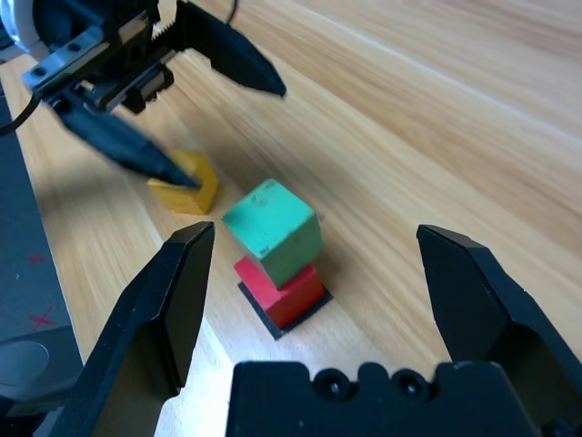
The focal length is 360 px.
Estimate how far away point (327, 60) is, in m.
0.41
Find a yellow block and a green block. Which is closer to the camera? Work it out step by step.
Yellow block: at (180, 199), depth: about 30.0 cm
Green block: at (271, 222), depth: about 20.1 cm
Comparison: 20.1 < 30.0
Closer: green block
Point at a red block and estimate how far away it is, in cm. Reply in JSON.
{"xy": [284, 304], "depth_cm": 22.2}
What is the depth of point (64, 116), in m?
0.18
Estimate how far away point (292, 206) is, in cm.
20.4
